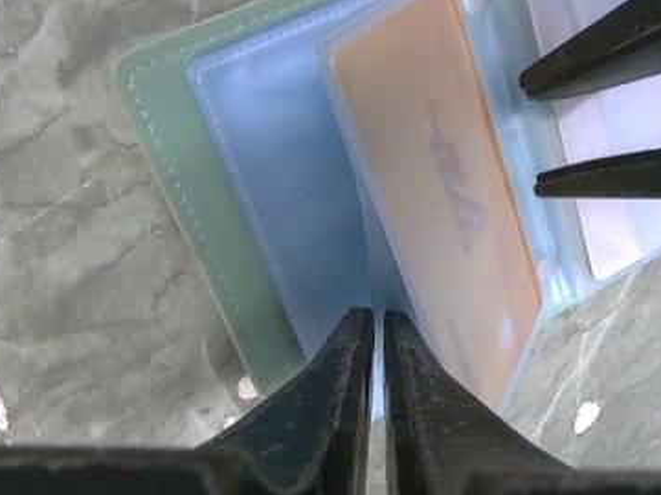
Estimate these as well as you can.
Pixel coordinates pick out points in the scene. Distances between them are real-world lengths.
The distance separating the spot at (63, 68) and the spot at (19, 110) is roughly 11 millimeters.
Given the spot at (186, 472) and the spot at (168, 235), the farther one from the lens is the spot at (168, 235).
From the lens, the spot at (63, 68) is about 136 millimeters away.
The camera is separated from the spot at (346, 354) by 113 millimeters.
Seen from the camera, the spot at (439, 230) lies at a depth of 153 millimeters.
